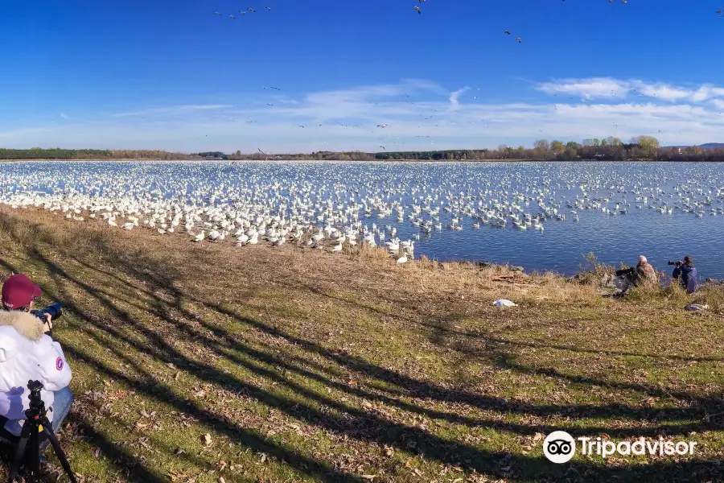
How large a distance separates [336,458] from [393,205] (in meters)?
41.7

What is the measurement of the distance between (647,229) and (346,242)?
814 inches

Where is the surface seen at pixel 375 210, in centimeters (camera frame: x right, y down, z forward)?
(112, -261, 4459)

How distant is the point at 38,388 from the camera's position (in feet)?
15.8

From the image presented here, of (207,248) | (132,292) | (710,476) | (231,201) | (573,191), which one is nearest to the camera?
(710,476)

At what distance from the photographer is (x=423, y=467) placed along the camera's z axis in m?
6.30

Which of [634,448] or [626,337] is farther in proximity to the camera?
[626,337]

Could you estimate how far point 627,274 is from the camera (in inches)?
644

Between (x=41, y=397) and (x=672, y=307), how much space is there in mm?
14327

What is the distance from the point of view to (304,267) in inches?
754

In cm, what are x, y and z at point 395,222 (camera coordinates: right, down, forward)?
(245, -139, 3891)

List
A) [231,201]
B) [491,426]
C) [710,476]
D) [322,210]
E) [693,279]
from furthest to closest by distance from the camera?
1. [231,201]
2. [322,210]
3. [693,279]
4. [491,426]
5. [710,476]

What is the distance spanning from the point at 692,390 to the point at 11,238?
21100mm

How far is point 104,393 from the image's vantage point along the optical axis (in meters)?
7.59

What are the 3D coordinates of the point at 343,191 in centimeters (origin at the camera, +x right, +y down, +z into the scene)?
(-219, -583, 6150)

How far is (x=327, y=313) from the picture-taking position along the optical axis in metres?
12.6

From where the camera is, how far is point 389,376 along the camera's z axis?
8961 mm

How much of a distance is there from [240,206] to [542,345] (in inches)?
1430

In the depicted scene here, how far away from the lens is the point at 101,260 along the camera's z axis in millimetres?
17125

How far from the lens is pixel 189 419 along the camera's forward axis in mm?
7125

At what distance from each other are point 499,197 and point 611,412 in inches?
1938

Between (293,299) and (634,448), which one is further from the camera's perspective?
(293,299)
